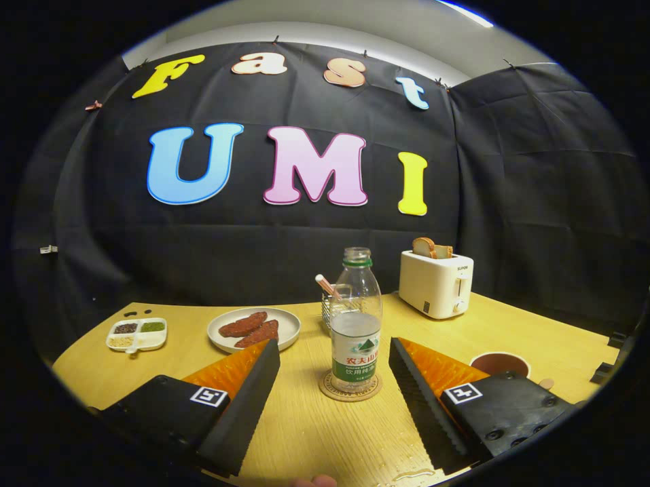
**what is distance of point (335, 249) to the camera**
70.1cm.

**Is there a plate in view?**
Yes.

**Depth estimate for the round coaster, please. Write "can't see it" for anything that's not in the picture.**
22.0cm.

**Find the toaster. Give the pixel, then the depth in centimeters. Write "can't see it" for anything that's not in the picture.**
(436, 283), 45.5cm

